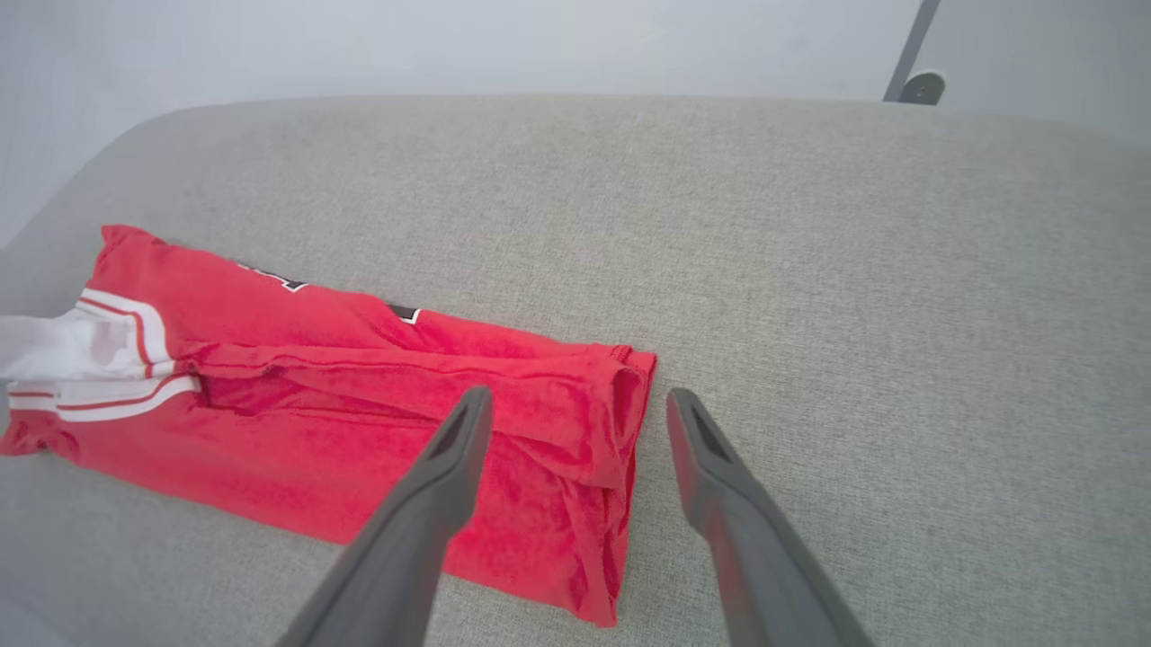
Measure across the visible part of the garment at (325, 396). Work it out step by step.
Actual span ~ 13.0 cm
Opposite edges: (293, 531), (351, 292)
Span in pixels = sqrt((351 - 293)**2 + (531 - 292)**2) = 246 px
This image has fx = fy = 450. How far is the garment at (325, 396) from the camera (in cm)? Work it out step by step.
Depth = focal length * actual span / span in pixels = 450 * 13.0 / 246 = 23.8 cm
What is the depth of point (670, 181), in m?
0.300
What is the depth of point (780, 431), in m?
0.207
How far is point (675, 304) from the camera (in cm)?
24.7
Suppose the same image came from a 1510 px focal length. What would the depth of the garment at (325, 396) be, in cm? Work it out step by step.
Depth = focal length * actual span / span in pixels = 1510 * 13.0 / 246 = 79.8 cm
